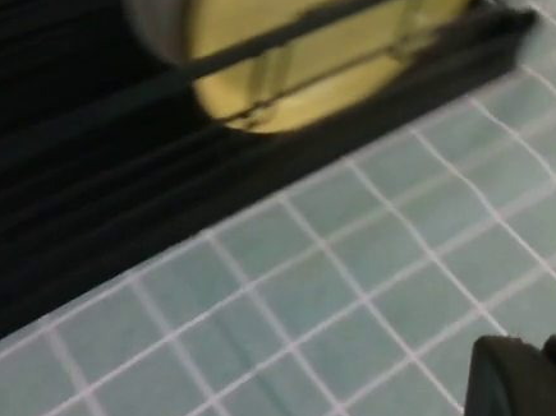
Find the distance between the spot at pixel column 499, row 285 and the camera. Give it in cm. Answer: 41.7 cm.
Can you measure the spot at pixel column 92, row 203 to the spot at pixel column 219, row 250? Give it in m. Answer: 0.073 m.
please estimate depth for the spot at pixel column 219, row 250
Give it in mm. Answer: 420 mm.
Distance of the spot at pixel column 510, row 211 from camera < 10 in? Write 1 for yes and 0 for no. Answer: 0
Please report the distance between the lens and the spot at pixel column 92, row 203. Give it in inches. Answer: 16.2 in.
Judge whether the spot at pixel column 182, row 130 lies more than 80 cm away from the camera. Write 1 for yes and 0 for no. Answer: 0
